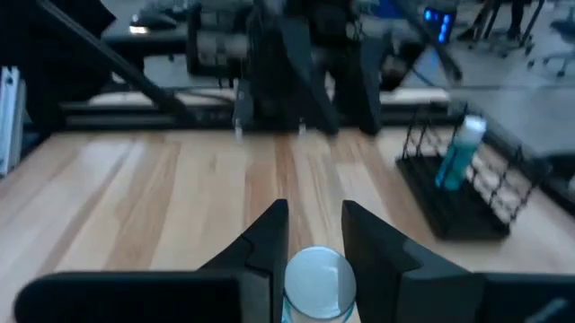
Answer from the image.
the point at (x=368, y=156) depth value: 453 mm
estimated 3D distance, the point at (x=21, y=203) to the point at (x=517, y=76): 4420 mm
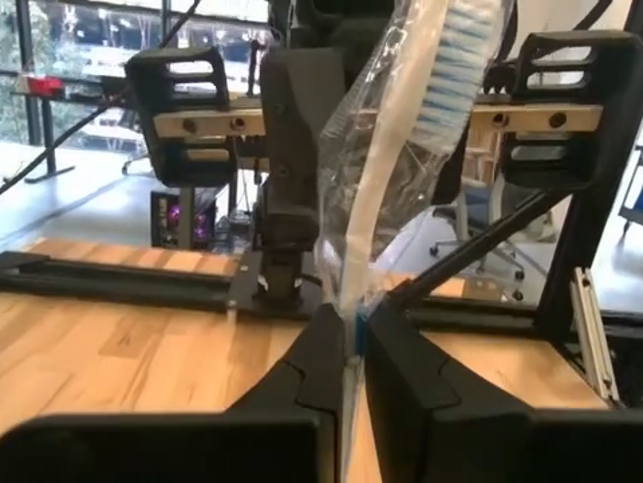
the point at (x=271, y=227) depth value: 498 mm
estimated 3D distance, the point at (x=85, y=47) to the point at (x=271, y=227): 4405 mm
